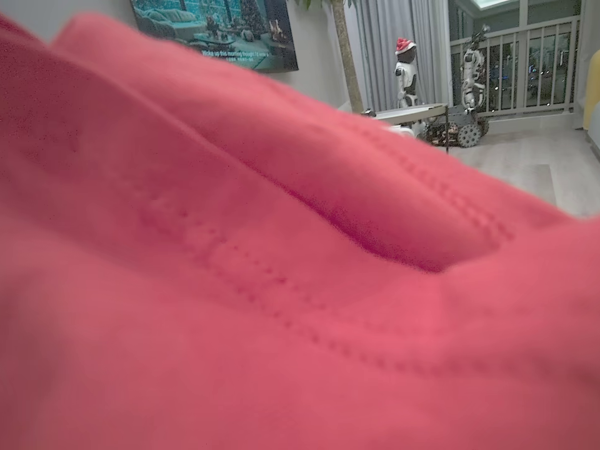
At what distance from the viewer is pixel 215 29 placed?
1894mm

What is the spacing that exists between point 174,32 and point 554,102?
3432mm

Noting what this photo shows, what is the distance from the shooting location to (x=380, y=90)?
3.335 meters

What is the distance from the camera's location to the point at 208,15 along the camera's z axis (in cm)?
185.1

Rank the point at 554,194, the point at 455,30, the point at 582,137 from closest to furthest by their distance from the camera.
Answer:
the point at 554,194 < the point at 582,137 < the point at 455,30

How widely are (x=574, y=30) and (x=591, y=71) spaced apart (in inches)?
39.54

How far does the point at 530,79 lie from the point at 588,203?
2442 mm

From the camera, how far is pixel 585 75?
2.468m

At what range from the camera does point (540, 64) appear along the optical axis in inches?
111.80

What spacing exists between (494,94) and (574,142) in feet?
4.225

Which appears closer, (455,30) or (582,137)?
(582,137)

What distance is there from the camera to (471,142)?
2.771 m

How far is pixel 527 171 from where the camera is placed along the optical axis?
5.926 feet

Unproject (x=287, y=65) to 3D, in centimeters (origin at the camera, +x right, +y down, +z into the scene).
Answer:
(-8.8, -120.6, 238.3)

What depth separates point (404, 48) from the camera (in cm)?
303.3

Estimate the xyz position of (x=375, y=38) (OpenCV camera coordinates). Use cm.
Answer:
(79.1, -196.2, 319.8)

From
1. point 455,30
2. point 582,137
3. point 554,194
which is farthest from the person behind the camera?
point 455,30

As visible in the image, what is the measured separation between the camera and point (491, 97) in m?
3.212

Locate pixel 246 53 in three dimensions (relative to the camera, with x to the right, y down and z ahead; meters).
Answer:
(-0.342, -1.114, 2.074)

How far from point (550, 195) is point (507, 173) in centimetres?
46.9

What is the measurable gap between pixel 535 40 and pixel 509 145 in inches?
51.80

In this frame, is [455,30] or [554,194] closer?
[554,194]
